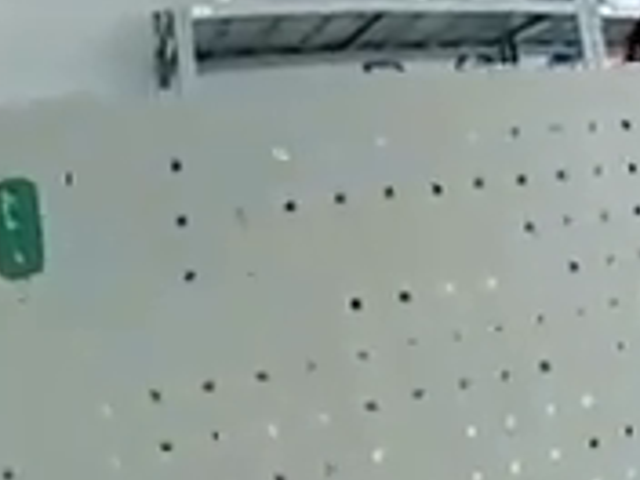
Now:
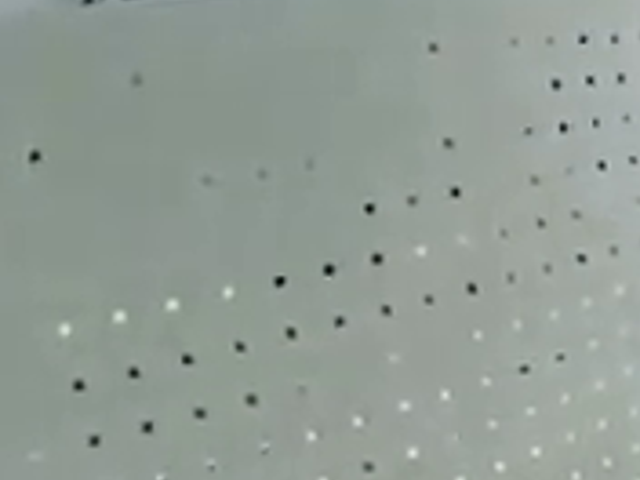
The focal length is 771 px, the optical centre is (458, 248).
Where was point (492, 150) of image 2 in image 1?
[556, 231]
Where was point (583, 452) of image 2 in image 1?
out of view
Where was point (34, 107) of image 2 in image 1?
[124, 180]
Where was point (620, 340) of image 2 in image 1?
out of view
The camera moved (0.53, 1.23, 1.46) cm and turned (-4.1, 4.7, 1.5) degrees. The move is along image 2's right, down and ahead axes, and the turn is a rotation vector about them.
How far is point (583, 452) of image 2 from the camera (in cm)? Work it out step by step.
Same point in image 1: out of view, so can't triangulate
Estimated depth ≈ 44.9 cm
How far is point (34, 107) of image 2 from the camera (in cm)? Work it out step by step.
Same point in image 1: (124, 180)
Lens distortion: too large to triangulate
Estimated depth ≈ 29.5 cm
